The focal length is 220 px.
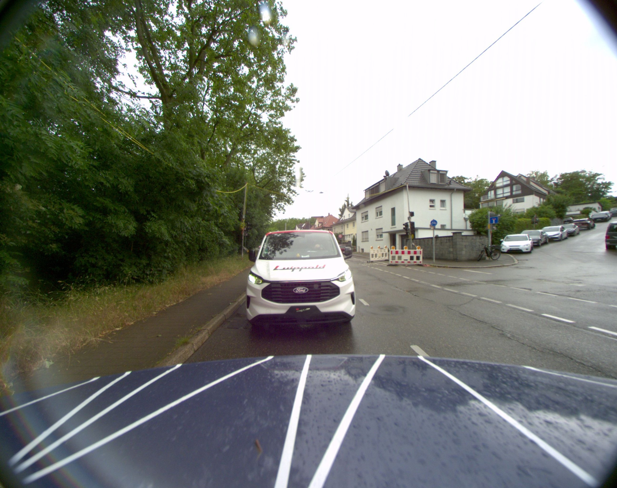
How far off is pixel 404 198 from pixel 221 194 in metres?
19.2

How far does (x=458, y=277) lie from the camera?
32.3 feet

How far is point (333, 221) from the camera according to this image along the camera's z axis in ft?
241

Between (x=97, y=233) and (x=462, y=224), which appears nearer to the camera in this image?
(x=97, y=233)

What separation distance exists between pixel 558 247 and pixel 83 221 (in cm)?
2987

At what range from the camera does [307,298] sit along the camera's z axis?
3421mm

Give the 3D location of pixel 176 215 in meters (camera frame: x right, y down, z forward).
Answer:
(-4.21, -0.97, 6.84)

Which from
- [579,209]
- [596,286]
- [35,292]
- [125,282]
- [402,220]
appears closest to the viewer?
[35,292]

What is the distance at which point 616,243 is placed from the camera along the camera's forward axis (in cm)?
1555

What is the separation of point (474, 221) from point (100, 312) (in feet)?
86.9

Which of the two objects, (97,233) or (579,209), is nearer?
(97,233)

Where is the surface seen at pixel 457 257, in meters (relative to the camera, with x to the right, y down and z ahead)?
(9.69, 0.73, 14.20)

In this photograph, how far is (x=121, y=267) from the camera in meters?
6.07

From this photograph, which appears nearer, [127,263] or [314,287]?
[314,287]

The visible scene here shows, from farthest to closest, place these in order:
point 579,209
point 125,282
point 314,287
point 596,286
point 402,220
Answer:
point 579,209
point 402,220
point 596,286
point 125,282
point 314,287

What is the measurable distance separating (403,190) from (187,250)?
22.3 metres

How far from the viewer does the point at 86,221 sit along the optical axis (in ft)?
14.5

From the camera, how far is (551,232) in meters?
23.3

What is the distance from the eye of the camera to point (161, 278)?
722cm

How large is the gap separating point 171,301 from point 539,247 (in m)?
28.8

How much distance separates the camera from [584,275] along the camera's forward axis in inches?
354

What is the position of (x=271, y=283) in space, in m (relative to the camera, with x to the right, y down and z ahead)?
(-0.61, 0.60, 3.48)

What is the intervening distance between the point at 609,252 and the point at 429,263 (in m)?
12.9
